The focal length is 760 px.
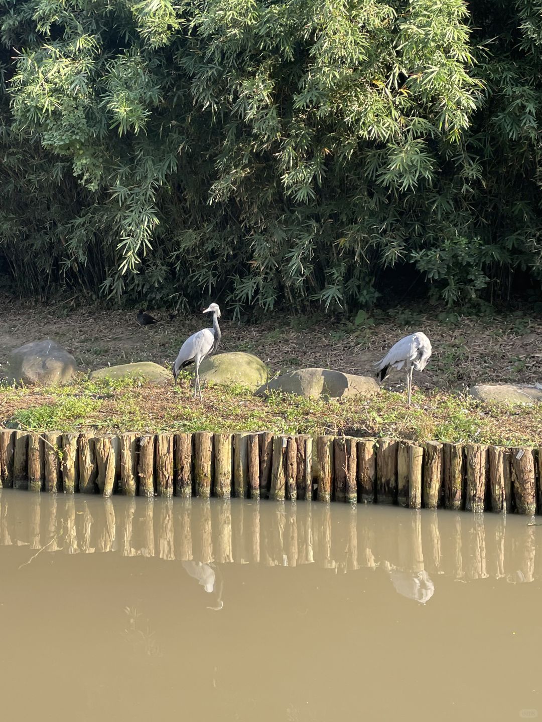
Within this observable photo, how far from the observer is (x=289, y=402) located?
6.24m

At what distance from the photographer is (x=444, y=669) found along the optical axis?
2.94 m

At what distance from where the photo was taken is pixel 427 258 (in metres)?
8.57

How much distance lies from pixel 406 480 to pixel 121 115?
5286 millimetres

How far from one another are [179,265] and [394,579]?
7505 mm

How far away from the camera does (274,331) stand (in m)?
9.80

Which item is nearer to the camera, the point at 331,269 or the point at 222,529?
the point at 222,529

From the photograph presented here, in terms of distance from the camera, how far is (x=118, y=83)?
8328mm

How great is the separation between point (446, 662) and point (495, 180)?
6753 millimetres

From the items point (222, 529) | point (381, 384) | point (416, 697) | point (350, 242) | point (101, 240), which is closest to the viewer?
point (416, 697)

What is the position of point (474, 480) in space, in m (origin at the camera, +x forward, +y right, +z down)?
(4.65, 1.25, 0.73)

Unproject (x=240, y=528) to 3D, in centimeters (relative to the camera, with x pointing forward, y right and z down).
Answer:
(452, -18, 100)

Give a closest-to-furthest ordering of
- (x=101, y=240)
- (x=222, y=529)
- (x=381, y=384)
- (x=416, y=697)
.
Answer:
(x=416, y=697) < (x=222, y=529) < (x=381, y=384) < (x=101, y=240)

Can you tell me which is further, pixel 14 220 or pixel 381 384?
pixel 14 220

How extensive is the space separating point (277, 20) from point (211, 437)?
15.1 feet

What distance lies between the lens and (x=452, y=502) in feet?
15.4

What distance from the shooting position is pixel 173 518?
184 inches

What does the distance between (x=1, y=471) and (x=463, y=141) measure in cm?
589

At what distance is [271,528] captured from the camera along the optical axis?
4516 millimetres

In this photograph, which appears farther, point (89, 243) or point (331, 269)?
point (89, 243)

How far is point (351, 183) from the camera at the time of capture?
8734 mm

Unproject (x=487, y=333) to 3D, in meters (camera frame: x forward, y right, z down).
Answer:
(8.57, 2.44, -0.31)

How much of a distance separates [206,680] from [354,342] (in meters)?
6.39
